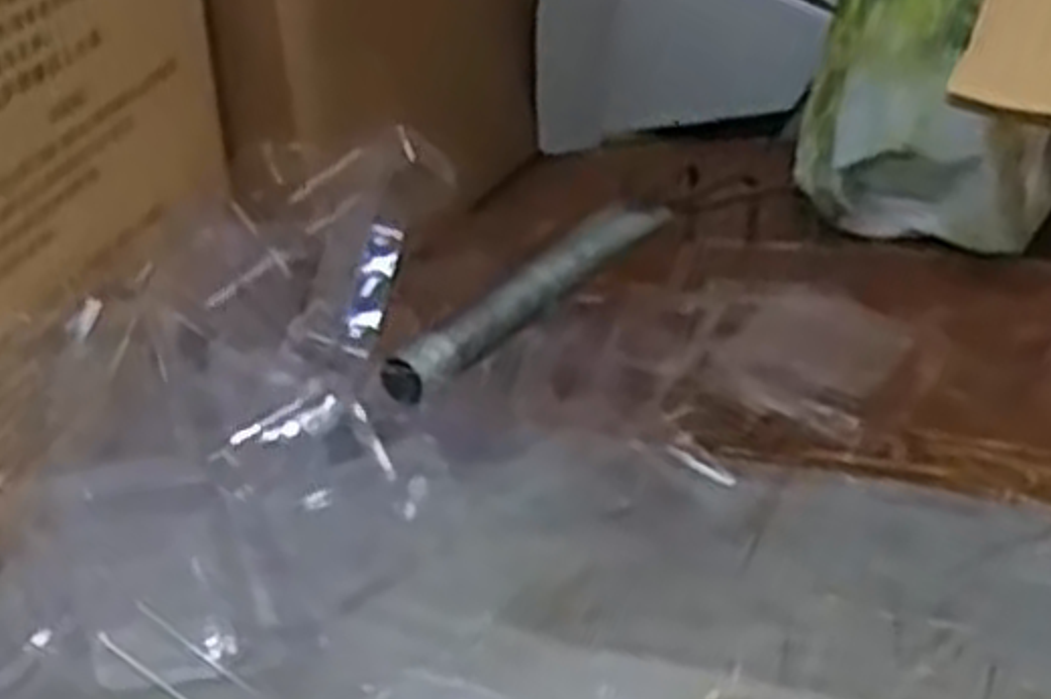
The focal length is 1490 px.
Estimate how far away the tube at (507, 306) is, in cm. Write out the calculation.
Opposite edges: (387, 393), (654, 207)
True size ~ 15.1 cm
Apparent size = sqrt((654 - 387)**2 + (393 - 207)**2) = 325 px
Depth = focal length * true size / apparent size = 1490 * 15.1 / 325 = 69.2 cm
